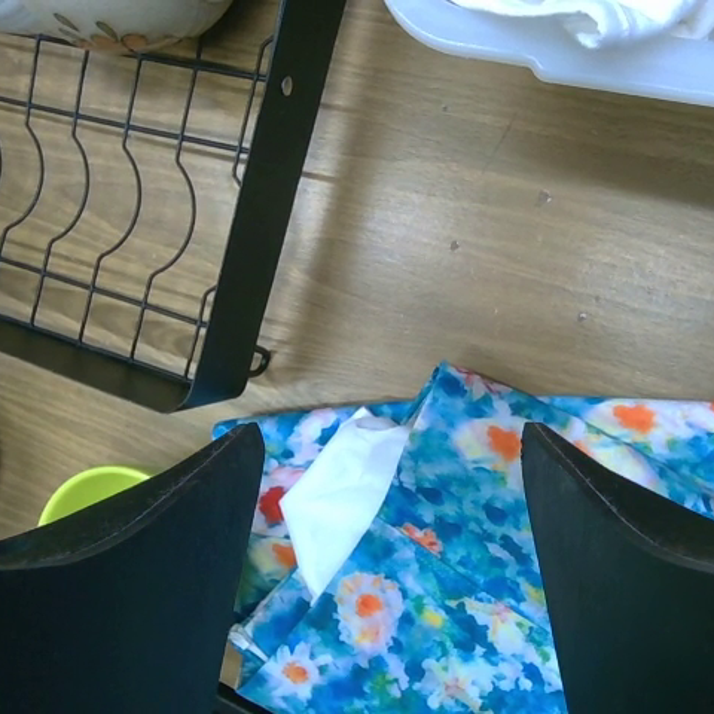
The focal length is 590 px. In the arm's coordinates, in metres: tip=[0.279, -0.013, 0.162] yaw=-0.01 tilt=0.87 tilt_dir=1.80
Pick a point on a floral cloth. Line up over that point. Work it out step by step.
Floral cloth: at (430, 624)
Where the gripper would land: (471, 395)
Offset right in the picture ~ -0.024 m
Offset up in the picture ~ -0.117 m
Picture right, in the arm's axes = (cos(yaw), sin(yaw)) = (cos(-0.01), sin(-0.01)) = (1.000, -0.010)
Picture up, in the arm's axes = (-sin(yaw), cos(yaw)) = (0.010, 1.000)
Move = offset right * picture right + offset up * picture up = -0.024 * (1.000, -0.010) + (-0.117) * (0.010, 1.000) = (-0.025, -0.117) m
Target = tip + move = (0.279, -0.013) + (-0.025, -0.117) = (0.254, -0.130) m
Length of the move = sqrt((-0.025)**2 + (-0.117)**2) = 0.120 m
Lined up before the move (within 0.02 m)? 0.120 >= 0.02, so no
